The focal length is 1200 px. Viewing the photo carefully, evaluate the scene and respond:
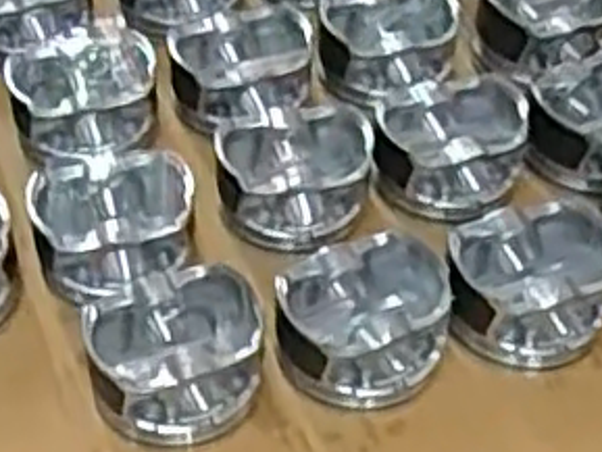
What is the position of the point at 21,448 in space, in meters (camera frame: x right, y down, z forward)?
(-0.129, 0.103, 0.557)

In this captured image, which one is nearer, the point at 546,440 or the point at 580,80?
the point at 546,440

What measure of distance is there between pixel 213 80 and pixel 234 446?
0.22 metres

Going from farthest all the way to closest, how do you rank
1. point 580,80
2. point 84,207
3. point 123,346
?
point 580,80
point 84,207
point 123,346

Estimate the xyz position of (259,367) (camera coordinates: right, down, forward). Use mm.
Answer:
(-19, 65, 555)

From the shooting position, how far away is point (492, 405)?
0.59 meters

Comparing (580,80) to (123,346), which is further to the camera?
(580,80)

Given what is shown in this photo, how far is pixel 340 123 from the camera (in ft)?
2.12

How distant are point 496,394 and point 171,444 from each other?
0.525ft

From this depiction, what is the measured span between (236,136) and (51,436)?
18.8cm

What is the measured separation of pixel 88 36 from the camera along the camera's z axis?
2.230ft

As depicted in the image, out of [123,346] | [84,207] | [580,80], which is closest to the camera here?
[123,346]

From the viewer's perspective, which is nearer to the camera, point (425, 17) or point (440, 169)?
point (440, 169)

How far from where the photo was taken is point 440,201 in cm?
64.8

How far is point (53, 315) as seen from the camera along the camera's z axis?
60.7cm

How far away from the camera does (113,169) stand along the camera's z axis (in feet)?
2.04

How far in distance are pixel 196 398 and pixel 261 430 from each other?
1.39 inches

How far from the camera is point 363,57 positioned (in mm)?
700

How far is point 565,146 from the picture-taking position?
25.74 inches

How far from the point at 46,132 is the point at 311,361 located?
0.709 feet

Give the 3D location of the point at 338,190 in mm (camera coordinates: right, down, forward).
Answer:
(20, -19, 632)

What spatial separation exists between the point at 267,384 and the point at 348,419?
0.04 m

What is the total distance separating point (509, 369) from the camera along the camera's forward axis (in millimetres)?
597
